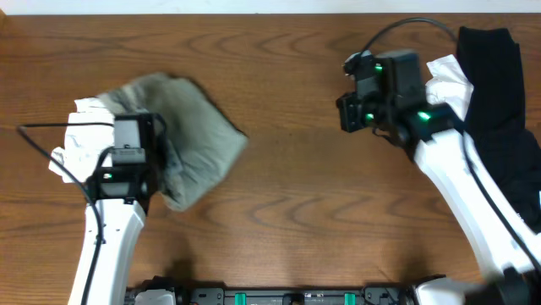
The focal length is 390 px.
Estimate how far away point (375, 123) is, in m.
0.649
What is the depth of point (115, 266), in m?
0.456
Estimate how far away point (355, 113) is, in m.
0.683
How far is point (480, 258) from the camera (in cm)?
45.1
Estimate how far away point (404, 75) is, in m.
0.555
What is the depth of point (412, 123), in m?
0.526
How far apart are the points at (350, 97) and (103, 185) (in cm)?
41.7
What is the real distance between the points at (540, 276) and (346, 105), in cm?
36.6
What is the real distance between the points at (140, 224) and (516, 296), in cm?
45.0
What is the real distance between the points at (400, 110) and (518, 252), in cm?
24.2
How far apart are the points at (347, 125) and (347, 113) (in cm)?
2.3
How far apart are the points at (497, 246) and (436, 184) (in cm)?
11.6
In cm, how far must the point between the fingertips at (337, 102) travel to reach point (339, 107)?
1.6
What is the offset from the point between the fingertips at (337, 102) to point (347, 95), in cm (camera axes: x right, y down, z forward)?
0.3, -0.2, -7.8
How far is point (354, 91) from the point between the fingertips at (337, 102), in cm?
8.5
